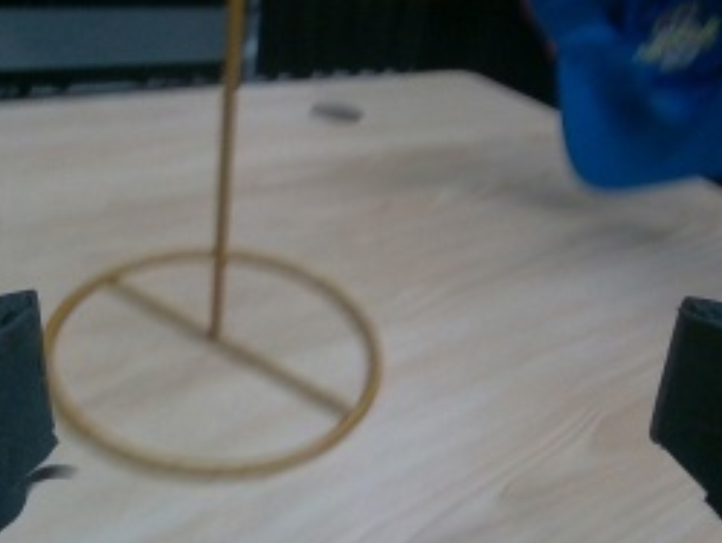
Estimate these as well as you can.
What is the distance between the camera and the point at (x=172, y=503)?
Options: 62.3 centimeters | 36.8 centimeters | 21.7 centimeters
21.7 centimeters
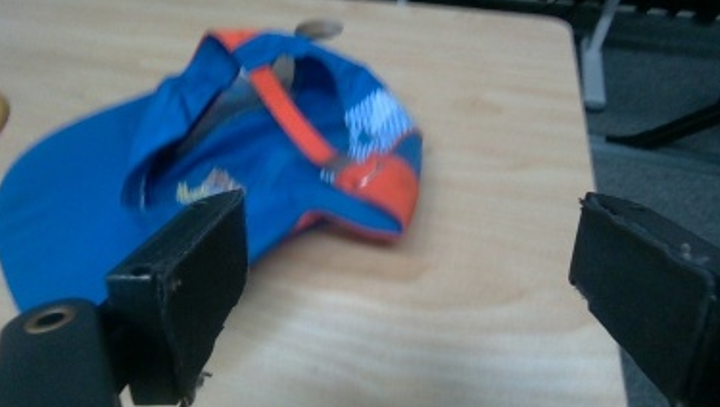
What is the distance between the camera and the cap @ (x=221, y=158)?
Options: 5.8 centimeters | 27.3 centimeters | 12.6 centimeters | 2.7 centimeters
27.3 centimeters
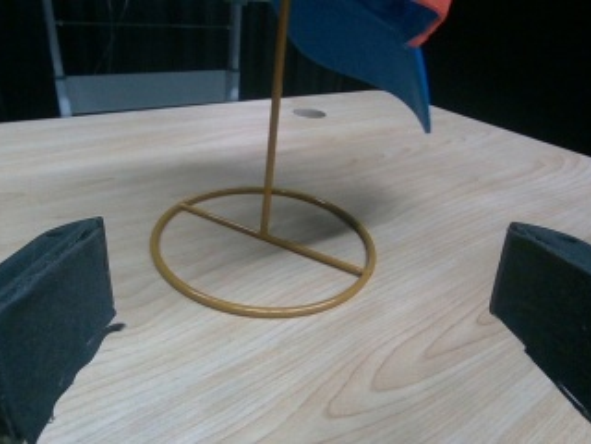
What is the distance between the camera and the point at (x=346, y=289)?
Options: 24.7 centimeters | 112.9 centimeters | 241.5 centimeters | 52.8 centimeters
24.7 centimeters
